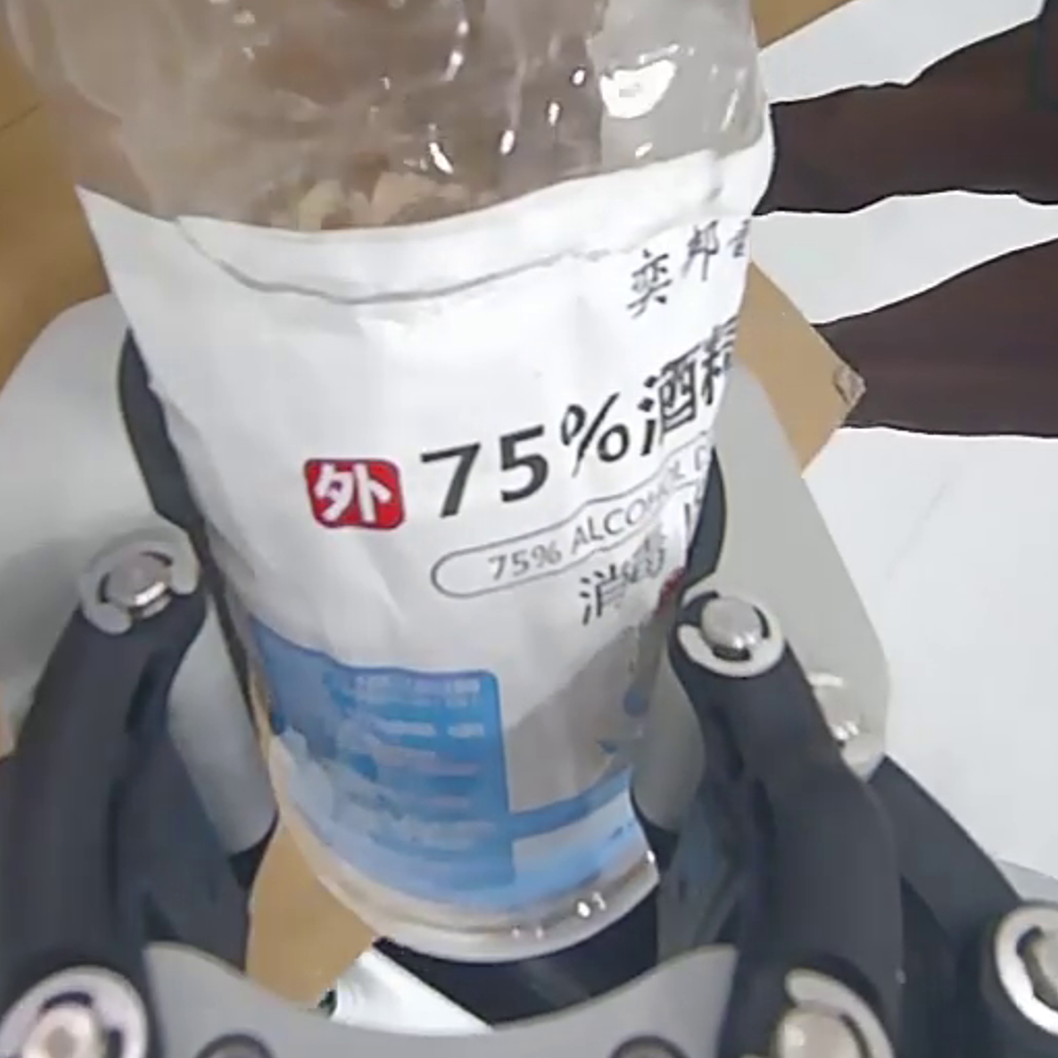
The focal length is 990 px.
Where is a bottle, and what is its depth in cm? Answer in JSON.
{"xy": [408, 112], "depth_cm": 6.5}
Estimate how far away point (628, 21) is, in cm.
6.7
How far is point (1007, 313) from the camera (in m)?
0.80
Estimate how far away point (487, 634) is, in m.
0.09
